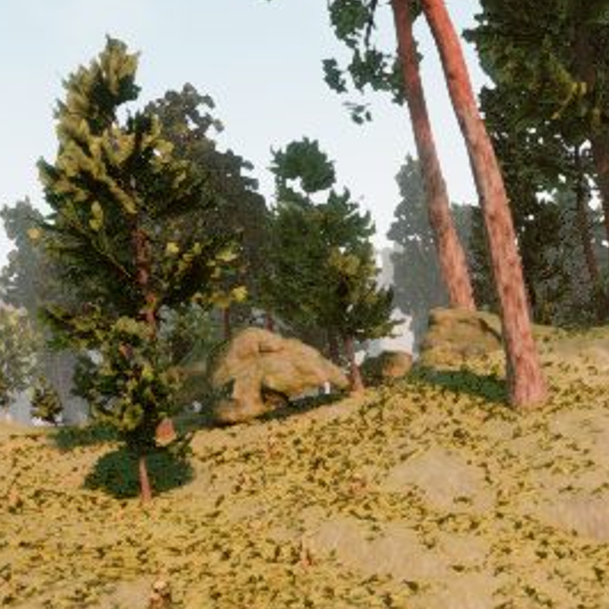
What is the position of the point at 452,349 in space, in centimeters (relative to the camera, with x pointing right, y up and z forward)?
(780, -245, 3747)

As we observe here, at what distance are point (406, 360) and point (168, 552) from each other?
3153 cm

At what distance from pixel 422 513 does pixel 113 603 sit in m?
8.88

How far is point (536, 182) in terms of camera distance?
55881 mm

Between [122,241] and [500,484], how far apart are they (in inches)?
749

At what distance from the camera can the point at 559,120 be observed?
48020mm

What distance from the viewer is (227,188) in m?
69.1

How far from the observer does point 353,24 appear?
53064 mm

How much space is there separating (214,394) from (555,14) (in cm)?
3701

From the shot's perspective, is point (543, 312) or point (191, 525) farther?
point (543, 312)

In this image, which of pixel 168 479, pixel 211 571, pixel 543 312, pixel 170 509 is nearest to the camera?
pixel 211 571

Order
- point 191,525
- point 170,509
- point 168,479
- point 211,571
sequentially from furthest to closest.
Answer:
point 168,479, point 170,509, point 191,525, point 211,571

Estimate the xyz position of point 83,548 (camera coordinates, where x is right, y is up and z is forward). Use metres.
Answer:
(-6.08, -6.95, 20.85)

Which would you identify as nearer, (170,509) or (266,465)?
(170,509)

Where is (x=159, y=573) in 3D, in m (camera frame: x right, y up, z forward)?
(-3.76, -7.17, 19.22)

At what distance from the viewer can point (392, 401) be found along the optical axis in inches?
1277

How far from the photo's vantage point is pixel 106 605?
17.7m

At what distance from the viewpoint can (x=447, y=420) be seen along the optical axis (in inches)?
1146

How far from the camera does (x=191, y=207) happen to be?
113 feet

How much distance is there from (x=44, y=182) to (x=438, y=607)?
21843 millimetres

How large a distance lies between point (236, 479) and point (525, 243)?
1628 inches

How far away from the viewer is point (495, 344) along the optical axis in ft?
136

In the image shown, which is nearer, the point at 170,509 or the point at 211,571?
the point at 211,571
